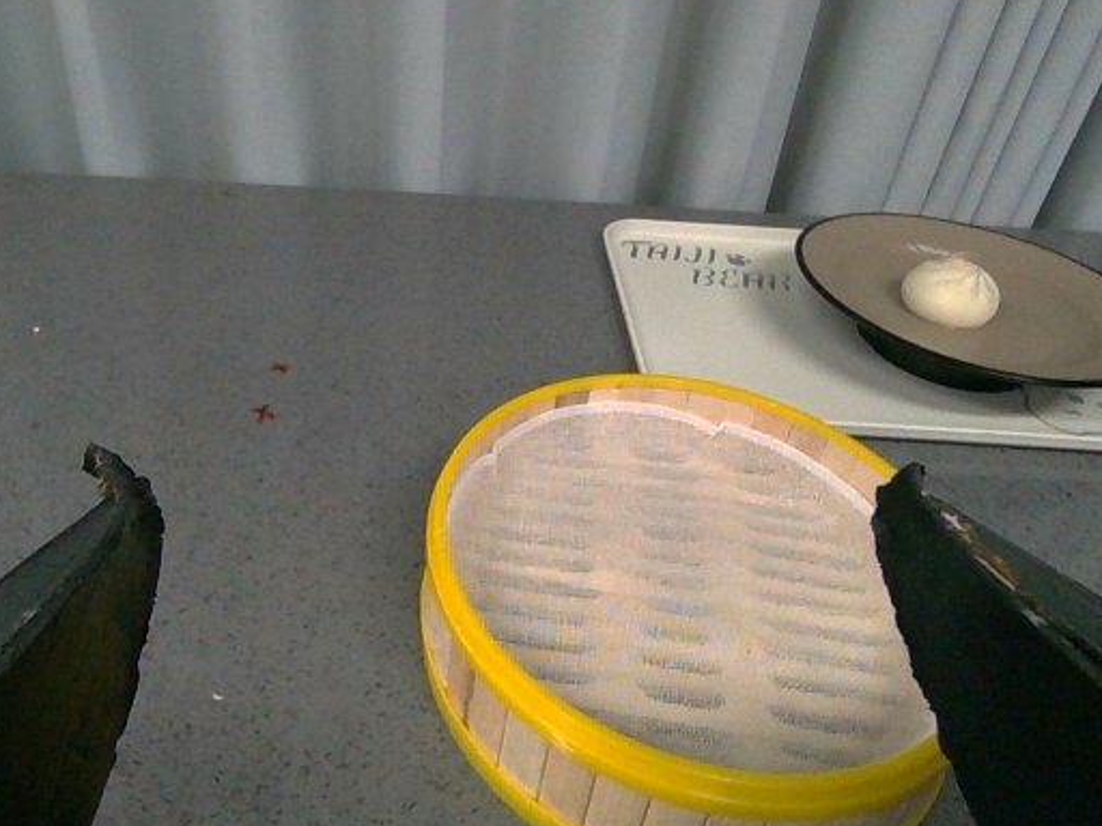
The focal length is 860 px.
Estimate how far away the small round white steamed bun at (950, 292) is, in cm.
59.0
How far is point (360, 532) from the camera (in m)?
0.424
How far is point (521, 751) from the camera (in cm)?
29.2
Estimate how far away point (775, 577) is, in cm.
38.3
